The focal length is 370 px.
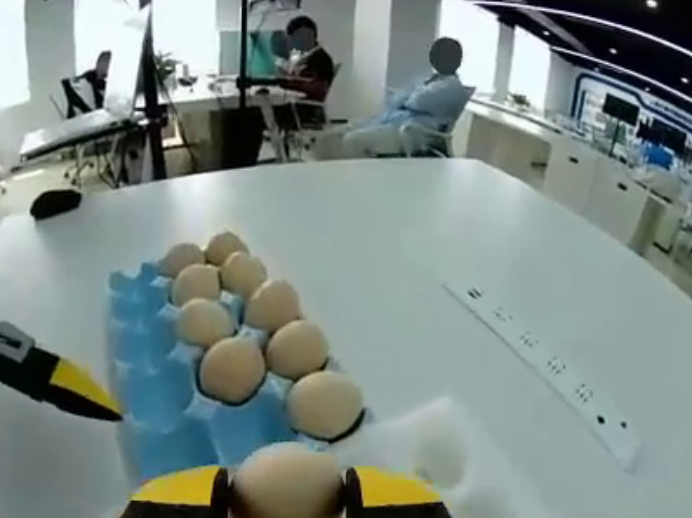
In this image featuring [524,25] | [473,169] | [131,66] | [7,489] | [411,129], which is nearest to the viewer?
[7,489]

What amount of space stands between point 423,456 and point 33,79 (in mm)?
4871

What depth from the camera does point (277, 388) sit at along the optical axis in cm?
21.5

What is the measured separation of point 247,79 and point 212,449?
6.022 ft

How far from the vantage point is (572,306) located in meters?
0.42

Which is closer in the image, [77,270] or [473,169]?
[77,270]

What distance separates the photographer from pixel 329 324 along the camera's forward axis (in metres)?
0.34

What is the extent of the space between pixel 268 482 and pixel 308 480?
13 mm

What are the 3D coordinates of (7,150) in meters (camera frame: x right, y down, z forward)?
(-3.860, -1.469, 2.803)

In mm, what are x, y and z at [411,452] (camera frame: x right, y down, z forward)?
(42, 112, 193)

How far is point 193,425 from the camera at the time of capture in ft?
0.61

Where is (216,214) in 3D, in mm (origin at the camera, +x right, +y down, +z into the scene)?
(-187, -68, 510)

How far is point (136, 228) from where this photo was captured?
0.45 metres

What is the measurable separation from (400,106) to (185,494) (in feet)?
7.42

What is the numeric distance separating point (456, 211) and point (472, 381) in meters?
0.40

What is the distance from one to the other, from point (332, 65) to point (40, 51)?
343.3cm

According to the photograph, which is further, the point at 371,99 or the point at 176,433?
the point at 371,99

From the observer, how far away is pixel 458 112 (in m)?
1.98

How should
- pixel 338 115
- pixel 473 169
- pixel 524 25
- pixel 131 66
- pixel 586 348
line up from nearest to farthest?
pixel 586 348 < pixel 131 66 < pixel 473 169 < pixel 338 115 < pixel 524 25

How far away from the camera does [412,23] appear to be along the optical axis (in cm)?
369.2

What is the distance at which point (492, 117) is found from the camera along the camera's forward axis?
110.07 inches

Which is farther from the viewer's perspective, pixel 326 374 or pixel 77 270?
pixel 77 270

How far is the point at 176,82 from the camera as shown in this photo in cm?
268.9
